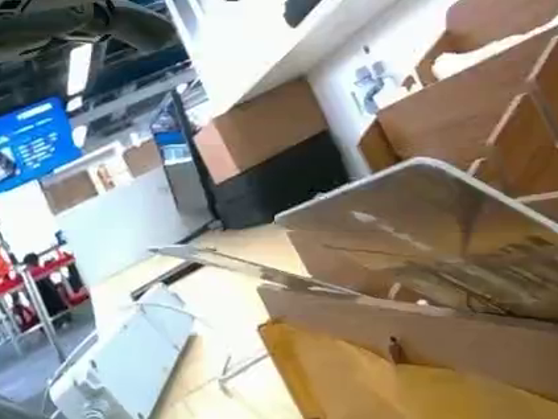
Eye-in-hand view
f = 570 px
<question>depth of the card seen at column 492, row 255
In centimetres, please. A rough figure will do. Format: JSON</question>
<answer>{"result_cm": 9}</answer>
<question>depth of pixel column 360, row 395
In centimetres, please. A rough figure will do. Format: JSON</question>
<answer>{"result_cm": 18}</answer>
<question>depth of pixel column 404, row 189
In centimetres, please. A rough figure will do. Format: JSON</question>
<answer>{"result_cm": 8}</answer>
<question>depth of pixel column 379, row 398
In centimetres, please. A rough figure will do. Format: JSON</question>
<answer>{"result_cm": 17}</answer>
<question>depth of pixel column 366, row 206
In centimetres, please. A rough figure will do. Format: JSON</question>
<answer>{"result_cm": 9}</answer>
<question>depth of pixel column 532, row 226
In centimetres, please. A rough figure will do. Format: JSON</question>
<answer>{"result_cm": 7}</answer>
